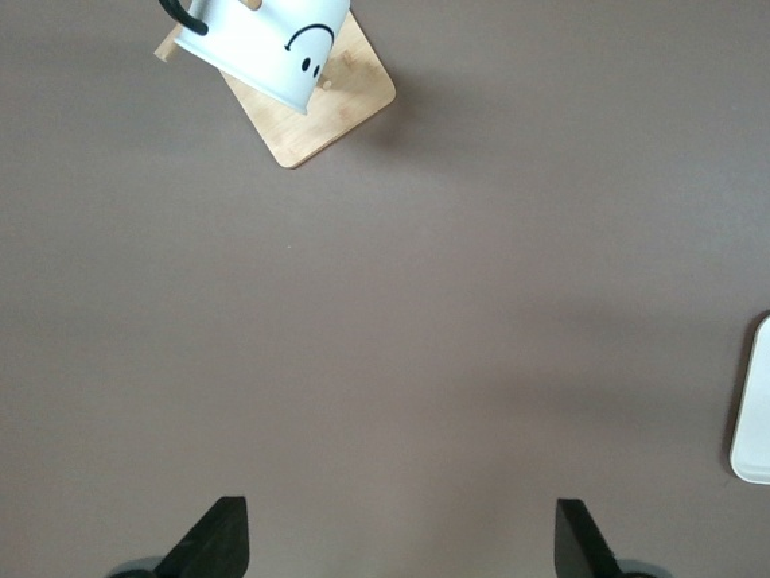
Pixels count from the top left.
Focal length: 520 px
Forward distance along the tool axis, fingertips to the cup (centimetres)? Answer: 18.5 cm.
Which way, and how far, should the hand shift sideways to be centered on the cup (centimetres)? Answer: Left 9.4 cm.
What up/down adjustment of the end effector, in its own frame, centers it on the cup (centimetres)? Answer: Up 22.8 cm.
